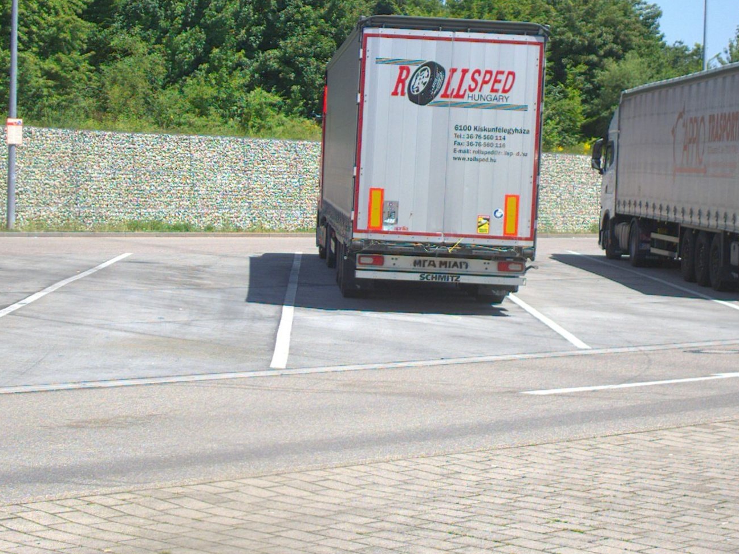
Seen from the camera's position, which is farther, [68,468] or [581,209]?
[581,209]

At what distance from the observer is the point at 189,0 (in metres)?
57.0

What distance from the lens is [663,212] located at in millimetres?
41643

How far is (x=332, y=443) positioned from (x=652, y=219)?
31.3 m

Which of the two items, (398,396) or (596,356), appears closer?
(398,396)

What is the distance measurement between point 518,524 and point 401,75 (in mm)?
18164

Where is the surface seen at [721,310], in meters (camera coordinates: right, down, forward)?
(5.32, 0.50, 29.65)

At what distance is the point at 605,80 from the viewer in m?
70.3

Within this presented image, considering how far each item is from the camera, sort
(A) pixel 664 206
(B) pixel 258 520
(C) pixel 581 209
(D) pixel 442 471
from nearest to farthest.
1. (B) pixel 258 520
2. (D) pixel 442 471
3. (A) pixel 664 206
4. (C) pixel 581 209

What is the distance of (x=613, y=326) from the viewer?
2595 centimetres

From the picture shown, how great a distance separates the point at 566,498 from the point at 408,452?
2526mm

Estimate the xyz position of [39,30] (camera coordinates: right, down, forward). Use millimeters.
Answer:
(-8870, -6575, 52163)

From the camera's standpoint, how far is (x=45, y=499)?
9833 millimetres

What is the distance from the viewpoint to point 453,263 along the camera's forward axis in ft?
88.7

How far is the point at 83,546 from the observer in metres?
8.00

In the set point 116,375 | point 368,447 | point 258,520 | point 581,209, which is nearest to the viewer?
point 258,520

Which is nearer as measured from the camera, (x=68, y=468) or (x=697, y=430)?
(x=68, y=468)

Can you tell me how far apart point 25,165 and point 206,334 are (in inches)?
1075

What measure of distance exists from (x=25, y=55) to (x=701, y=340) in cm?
3072

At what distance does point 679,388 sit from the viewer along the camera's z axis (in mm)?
17204

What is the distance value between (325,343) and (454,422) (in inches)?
309

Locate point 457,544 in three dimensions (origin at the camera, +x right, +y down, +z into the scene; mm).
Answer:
(371, 1121, 8257)

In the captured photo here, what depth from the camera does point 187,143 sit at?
173 feet
